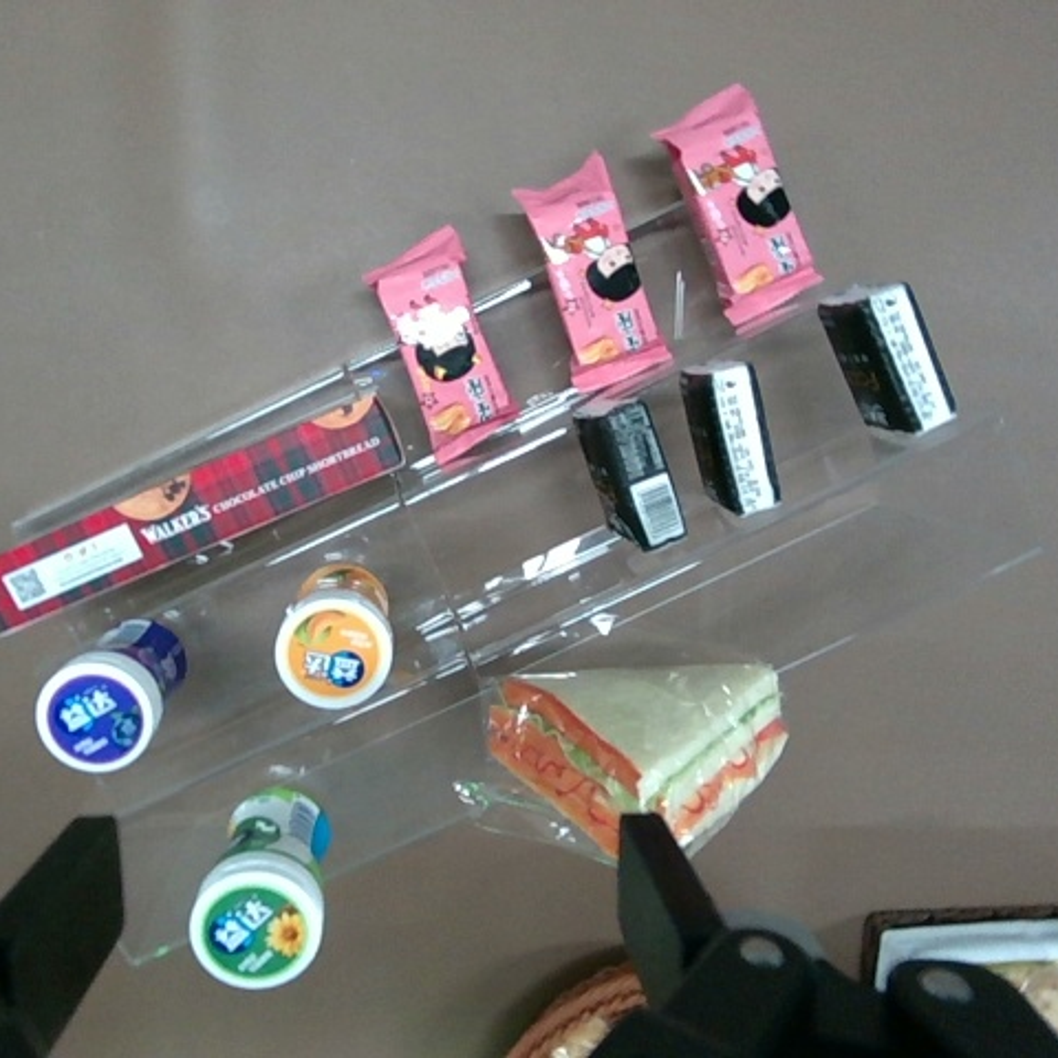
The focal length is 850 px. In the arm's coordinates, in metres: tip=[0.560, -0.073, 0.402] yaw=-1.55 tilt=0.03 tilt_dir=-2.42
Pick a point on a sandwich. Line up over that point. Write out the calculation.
Sandwich: pixel (673, 743)
Where the gripper would land: (407, 519)
Gap right in the picture ≈ 0.108 m
Gap up in the picture ≈ -0.062 m
Picture right, in the arm's axes = (cos(yaw), sin(yaw)) = (cos(-1.55), sin(-1.55)) = (0.021, -1.000)
Picture up, in the arm's axes = (-sin(yaw), cos(yaw)) = (1.000, 0.021)
Move = gap right × picture right + gap up × picture up = 0.108 × (0.021, -1.000) + (-0.062) × (1.000, 0.021) = (-0.060, -0.109) m
Goal = tip + move = (0.560, -0.073) + (-0.060, -0.109) = (0.500, -0.182) m
Distance to move = √((-0.060)² + (-0.109)²) = 0.124 m
Lined up already (within 0.02 m)? 0.124 ≥ 0.02, so no
